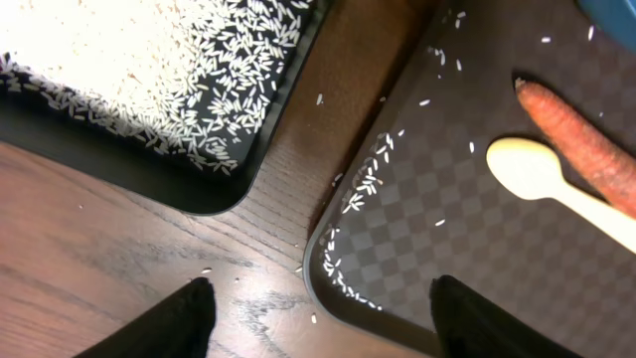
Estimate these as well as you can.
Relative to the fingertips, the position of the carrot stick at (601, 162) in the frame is higher.
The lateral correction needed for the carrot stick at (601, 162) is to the right.
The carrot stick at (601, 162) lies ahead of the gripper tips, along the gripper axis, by 10 cm.
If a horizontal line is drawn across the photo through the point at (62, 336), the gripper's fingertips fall above it.
